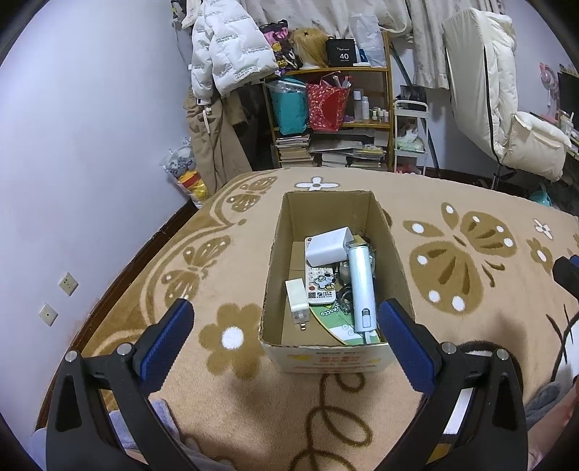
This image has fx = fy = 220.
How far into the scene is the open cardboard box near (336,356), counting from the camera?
Around 184 millimetres.
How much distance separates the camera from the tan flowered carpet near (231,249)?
Roughly 438 millimetres from the viewpoint.
